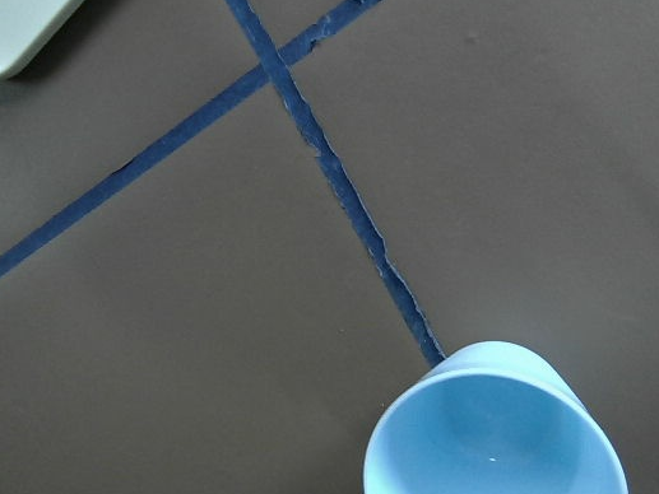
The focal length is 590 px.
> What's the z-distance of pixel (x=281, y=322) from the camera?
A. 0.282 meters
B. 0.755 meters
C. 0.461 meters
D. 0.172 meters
A
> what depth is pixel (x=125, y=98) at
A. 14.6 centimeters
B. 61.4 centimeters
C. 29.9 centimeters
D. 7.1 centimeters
C
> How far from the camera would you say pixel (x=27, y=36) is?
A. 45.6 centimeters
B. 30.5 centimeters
B
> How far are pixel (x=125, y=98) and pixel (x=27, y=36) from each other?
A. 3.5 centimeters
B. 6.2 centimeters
B
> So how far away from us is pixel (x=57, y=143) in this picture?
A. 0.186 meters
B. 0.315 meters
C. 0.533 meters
B
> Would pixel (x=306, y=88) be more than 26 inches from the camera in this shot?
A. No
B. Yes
A
